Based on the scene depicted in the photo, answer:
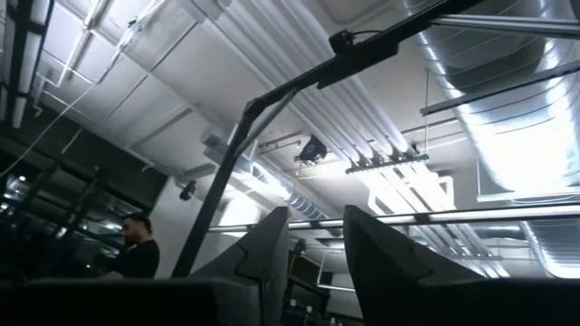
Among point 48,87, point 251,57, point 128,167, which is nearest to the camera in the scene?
point 251,57

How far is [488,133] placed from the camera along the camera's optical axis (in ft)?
5.647

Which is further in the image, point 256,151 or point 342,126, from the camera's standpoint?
point 256,151

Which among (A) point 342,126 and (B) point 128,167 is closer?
(A) point 342,126

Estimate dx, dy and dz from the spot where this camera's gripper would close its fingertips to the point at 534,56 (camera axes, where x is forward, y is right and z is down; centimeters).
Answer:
(121.2, 109.3, -51.8)

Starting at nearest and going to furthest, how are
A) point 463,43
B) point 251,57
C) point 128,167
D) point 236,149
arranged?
point 236,149 < point 463,43 < point 251,57 < point 128,167

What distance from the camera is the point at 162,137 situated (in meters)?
3.760

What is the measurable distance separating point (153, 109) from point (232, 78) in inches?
49.47

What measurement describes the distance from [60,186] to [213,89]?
2771 millimetres

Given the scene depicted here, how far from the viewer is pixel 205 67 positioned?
8.744ft

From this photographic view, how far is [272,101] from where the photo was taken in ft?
3.244

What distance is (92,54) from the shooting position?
2953 mm

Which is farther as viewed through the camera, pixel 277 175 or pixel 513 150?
pixel 277 175

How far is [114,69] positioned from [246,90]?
4.870 ft

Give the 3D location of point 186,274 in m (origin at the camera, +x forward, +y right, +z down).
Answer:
(0.759, -0.275, 0.283)

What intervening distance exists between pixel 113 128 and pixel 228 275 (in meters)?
4.574

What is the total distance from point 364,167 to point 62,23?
3301 millimetres

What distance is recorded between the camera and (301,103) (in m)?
2.771

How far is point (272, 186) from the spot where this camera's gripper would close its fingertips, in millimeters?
3935

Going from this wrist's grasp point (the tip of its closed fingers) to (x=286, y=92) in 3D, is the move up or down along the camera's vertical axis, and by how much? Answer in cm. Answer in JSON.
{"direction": "up", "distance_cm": 25.9}

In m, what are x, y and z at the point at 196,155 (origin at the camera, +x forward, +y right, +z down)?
(3.860, -1.259, -0.141)

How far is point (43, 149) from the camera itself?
390.4 centimetres

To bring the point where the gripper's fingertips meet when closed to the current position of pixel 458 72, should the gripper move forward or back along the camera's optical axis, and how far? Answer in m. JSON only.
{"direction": "forward", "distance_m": 1.418}

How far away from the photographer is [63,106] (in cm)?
382.8

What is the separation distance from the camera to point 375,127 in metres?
2.786

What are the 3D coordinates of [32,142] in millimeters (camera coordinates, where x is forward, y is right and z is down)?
(3838, -3434, -310)

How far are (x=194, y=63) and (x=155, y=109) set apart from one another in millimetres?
1003
